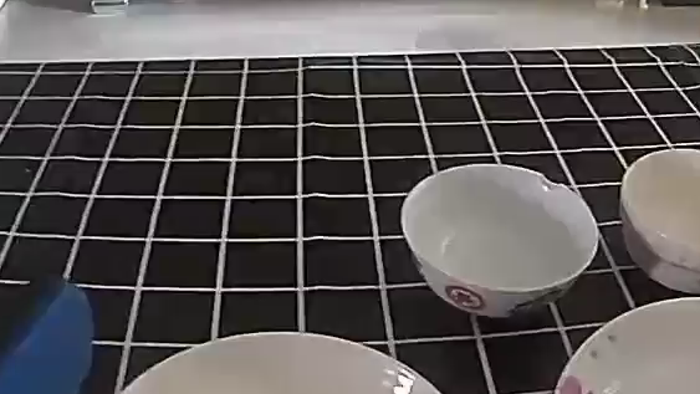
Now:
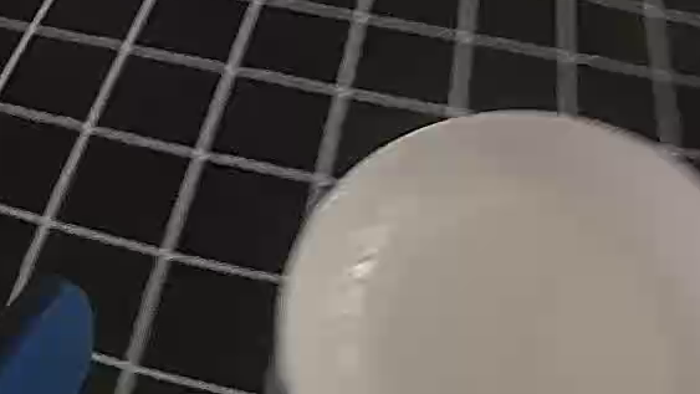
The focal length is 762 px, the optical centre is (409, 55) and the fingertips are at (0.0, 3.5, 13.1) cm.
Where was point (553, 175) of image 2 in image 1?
[272, 375]
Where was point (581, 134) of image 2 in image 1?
[289, 342]
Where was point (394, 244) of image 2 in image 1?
out of view
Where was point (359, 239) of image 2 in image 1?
out of view
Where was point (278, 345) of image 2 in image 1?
out of view
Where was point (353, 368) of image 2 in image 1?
out of view
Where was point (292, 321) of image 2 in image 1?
out of view
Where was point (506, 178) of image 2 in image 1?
[236, 383]
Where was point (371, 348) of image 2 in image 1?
out of view
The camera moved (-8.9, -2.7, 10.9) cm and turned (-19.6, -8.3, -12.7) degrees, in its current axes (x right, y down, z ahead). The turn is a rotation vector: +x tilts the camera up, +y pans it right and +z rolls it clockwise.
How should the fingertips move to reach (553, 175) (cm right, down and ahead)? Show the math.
Same point in image 1: (272, 375)
Lens distortion: too large to triangulate
Depth ≈ 29.3 cm
Right of the camera ≈ 5.7 cm
Down from the camera ≈ 4.7 cm
Offset = (right, down, depth) − fingertips = (5.7, 4.7, 29.3) − (0.0, 3.5, 13.1) = (5.7, 1.2, 16.2) cm
Would closing now pinch that exact spot? no
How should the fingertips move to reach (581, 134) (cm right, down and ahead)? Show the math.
Same point in image 1: (289, 342)
Lens distortion: too large to triangulate
Depth ≈ 29.3 cm
Right of the camera = (x − centre x) × depth / focal length = (581 − 409) × 29.3 / 762 = 6.6 cm
Down from the camera = (y − centre y) × depth / focal length = (134 − 55) × 29.3 / 762 = 3.0 cm
Offset = (right, down, depth) − fingertips = (6.6, 3.0, 29.3) − (0.0, 3.5, 13.1) = (6.6, -0.5, 16.2) cm
Would closing now pinch that exact spot? no
